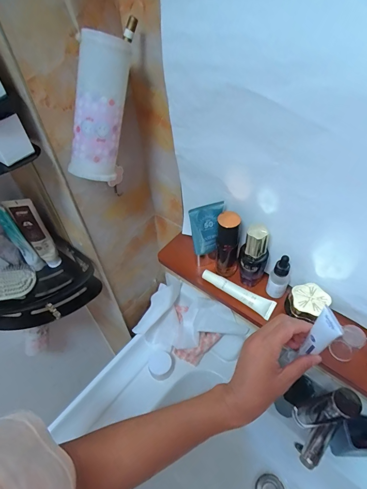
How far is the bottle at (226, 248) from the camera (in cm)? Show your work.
Opposite edges: (229, 210), (226, 277)
True size ≈ 10.1 cm
Apparent size = √((229 − 226)² + (277 − 210)²) = 67 px
Focal length ≈ 300 px
Distance = focal length × true size / apparent size = 300 × 10.1 / 67 = 45.2 cm
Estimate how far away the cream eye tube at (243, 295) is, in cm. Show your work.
Opposite edges: (201, 274), (272, 312)
True size ≈ 12.4 cm
Apparent size = √((272 − 201)² + (312 − 274)²) = 81 px
Distance = focal length × true size / apparent size = 300 × 12.4 / 81 = 45.9 cm
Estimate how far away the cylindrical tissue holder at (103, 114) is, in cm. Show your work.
Opposite edges: (107, 33), (92, 180)
True size ≈ 18.1 cm
Apparent size = √((107 − 92)² + (180 − 33)²) = 148 px
Distance = focal length × true size / apparent size = 300 × 18.1 / 148 = 36.7 cm
